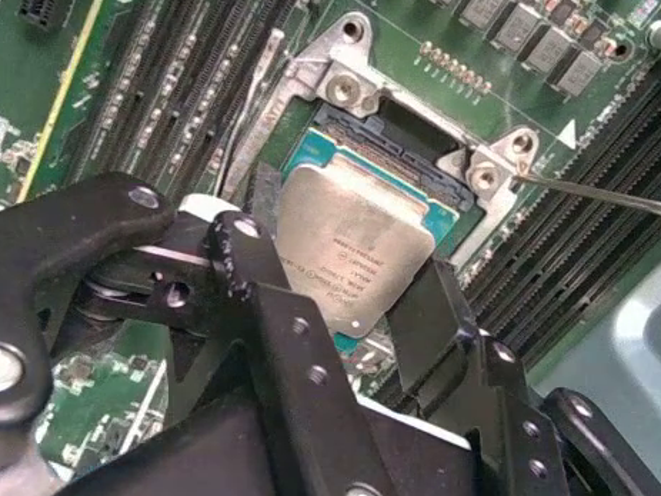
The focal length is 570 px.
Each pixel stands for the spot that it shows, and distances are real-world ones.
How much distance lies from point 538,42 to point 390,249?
0.207 ft

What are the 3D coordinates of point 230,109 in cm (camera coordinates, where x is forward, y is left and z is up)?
(15.2, 2.7, 3.7)

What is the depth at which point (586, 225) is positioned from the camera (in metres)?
0.172

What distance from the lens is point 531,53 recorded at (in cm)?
14.4

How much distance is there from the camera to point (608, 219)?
0.173m

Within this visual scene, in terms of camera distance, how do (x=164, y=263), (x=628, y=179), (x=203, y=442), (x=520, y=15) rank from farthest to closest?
(x=628, y=179) → (x=520, y=15) → (x=164, y=263) → (x=203, y=442)

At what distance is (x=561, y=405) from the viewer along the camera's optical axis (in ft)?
0.368

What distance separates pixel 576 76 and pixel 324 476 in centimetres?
12.6

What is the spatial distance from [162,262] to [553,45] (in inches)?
4.29

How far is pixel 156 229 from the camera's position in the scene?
3.91 inches

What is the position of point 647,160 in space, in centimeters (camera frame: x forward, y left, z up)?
(16.4, -9.0, 2.5)

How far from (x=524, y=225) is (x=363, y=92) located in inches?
2.56

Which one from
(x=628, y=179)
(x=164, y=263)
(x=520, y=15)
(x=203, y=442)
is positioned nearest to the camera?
(x=203, y=442)

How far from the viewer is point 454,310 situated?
13.0 cm

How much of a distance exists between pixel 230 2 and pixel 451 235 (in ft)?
0.293

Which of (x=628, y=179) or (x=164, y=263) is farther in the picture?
(x=628, y=179)

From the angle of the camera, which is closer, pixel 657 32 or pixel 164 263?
pixel 164 263

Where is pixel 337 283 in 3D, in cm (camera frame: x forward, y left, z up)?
(14.9, -0.2, -0.9)

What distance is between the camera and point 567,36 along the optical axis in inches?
5.64

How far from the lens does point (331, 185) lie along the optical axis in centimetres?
13.6

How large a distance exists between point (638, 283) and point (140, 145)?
0.159m

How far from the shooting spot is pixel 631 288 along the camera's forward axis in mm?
185
